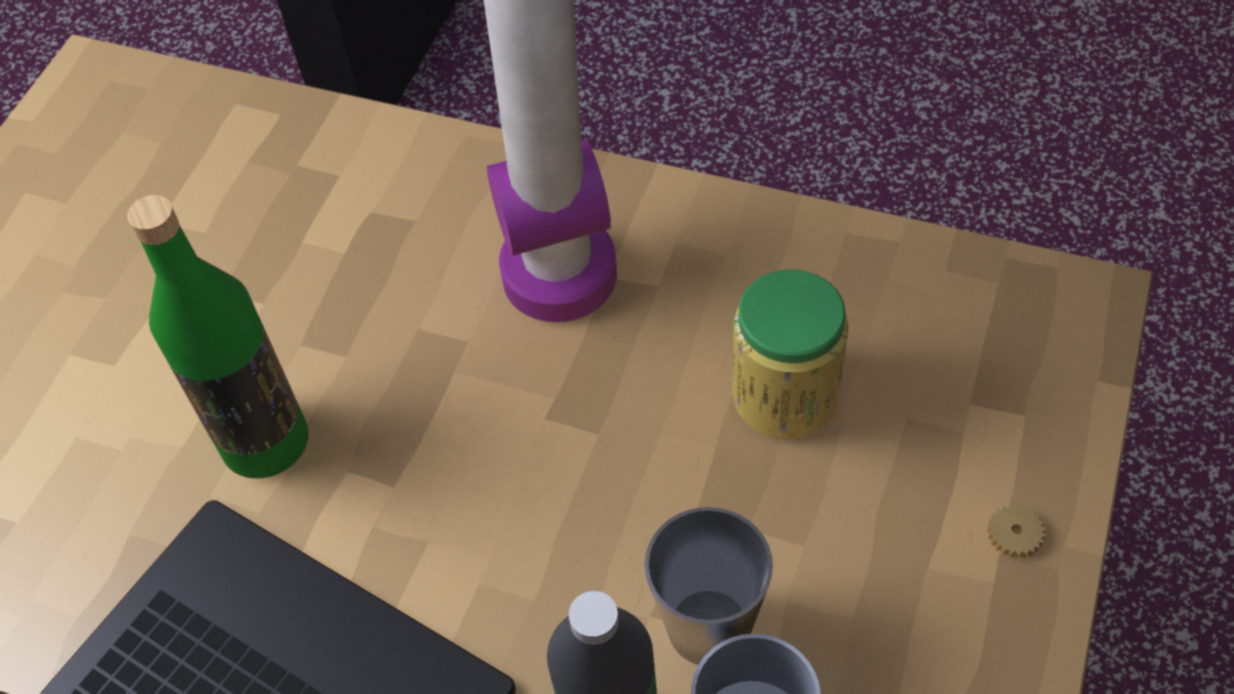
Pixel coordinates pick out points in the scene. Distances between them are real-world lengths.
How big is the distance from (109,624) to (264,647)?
0.13m

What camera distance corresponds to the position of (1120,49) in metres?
2.34

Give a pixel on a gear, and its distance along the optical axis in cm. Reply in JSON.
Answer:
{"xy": [1011, 540], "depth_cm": 111.6}

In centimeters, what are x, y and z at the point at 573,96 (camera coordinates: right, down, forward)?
(-3.2, -18.4, 105.5)

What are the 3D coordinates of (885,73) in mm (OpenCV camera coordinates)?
(439, -447, 2341)

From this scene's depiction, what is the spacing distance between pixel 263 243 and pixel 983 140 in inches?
51.28

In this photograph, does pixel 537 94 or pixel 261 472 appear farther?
pixel 261 472

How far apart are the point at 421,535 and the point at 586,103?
1309 millimetres

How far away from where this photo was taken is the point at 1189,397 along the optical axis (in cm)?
196.2

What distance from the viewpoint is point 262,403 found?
112.1cm

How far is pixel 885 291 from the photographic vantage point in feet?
4.16

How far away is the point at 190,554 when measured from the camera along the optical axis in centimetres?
114.5

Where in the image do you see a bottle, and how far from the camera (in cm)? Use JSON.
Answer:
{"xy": [601, 650], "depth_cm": 89.3}

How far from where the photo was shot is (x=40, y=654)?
1116 mm

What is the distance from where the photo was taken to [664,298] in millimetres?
1278

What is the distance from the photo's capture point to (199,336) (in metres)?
1.04

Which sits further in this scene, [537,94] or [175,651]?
[175,651]

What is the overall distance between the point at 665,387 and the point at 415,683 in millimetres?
327

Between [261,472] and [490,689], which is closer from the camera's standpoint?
[490,689]
